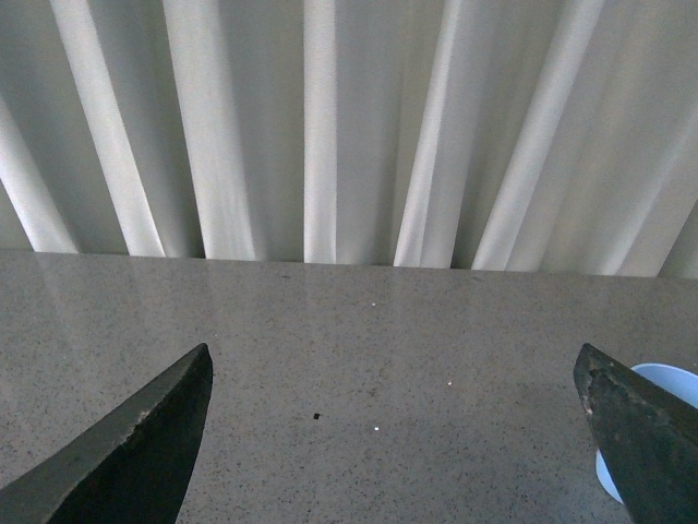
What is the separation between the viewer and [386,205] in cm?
63.6

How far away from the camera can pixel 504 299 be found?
593mm

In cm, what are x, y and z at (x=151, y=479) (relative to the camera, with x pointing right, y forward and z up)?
(-3.4, 7.4, -3.6)

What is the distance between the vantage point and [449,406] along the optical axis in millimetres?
433

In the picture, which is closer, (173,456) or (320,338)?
(173,456)

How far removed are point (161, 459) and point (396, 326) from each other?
47.0 centimetres

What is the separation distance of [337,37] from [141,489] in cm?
48.5

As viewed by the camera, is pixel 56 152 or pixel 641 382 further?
pixel 56 152

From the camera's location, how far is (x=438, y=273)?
642 millimetres

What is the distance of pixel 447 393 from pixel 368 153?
31.3cm

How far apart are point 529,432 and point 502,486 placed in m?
0.07

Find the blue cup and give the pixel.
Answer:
(665,382)

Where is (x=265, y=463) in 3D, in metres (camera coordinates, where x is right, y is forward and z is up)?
(-0.072, 0.375, -0.169)

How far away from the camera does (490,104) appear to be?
1.753 feet

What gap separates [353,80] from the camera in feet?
1.65

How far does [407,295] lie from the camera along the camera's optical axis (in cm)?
59.4

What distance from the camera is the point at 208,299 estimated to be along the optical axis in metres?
0.57
